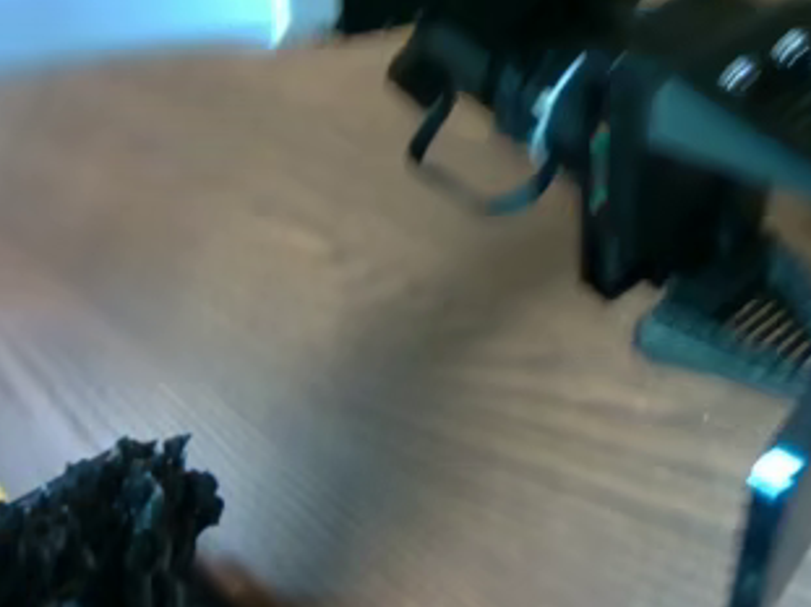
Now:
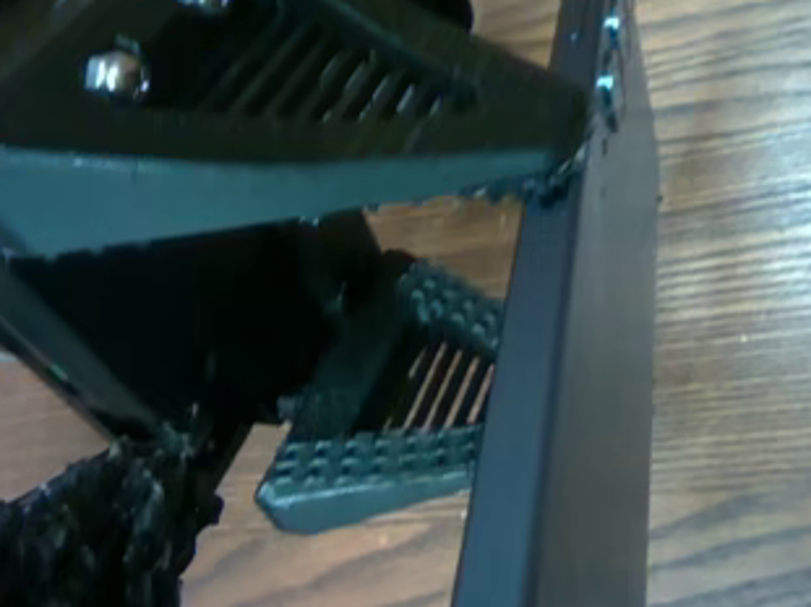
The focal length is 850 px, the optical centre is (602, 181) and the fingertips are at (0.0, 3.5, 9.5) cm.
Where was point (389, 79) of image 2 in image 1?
out of view
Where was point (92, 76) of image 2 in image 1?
[732, 67]
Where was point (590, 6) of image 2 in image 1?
out of view
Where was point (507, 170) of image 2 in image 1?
out of view
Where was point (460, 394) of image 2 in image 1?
[775, 333]
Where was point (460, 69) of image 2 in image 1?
out of view
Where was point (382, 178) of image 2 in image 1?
out of view
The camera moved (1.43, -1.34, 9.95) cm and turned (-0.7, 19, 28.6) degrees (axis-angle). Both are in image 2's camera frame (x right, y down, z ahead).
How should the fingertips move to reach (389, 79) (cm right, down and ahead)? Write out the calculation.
Same point in image 1: out of view, so can't triangulate
Depth ≈ 12.7 cm
Right of the camera = (x - centre x) × depth / focal length = (389 - 602) × 12.7 / 850 = -3.2 cm
Down from the camera = (y - centre y) × depth / focal length = (79 - 181) × 12.7 / 850 = -1.5 cm
Offset = (right, down, depth) - fingertips = (-3.2, -1.5, 12.7) - (0.0, 3.5, 9.5) = (-3.2, -5.0, 3.2) cm
Between the fingers? no
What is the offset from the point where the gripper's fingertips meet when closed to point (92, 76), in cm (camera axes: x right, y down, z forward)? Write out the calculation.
Same point in image 1: (732, 67)
Lens distortion: small
With the camera's turn undone = (732, 67) rotated by (0.7, -19, -28.6) degrees = (384, 76)
Disparity in x = 384 - 92 = 292 px
Pixels from centre = 384 - 602 = -218 px
Depth = (focal length × move right - pixels from centre × move ahead) / disparity = (850 × 1.43 - (-218) × 9.95) / 292 = (1215.5 - (-2169.1)) / 292 = 3384.6 / 292 = 11.6 cm
Right of the camera = (x - centre x) × depth / focal length = (92 - 602) × 11.6 / 850 = -7.0 cm
Down from the camera = (y - centre y) × depth / focal length = (76 - 181) × 11.6 / 850 = -1.4 cm
Offset = (right, down, depth) - fingertips = (-7.0, -1.4, 11.6) - (0.0, 3.5, 9.5) = (-7.0, -4.9, 2.1) cm
Between the fingers? no
